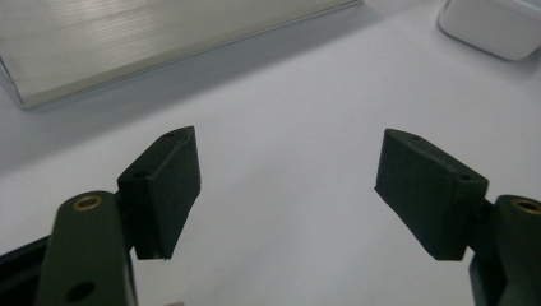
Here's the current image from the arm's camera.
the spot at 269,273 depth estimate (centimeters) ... 16.9
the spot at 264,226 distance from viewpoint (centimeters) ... 18.5
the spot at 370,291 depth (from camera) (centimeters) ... 17.4
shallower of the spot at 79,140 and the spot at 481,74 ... spot at 79,140
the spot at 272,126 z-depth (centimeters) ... 23.2
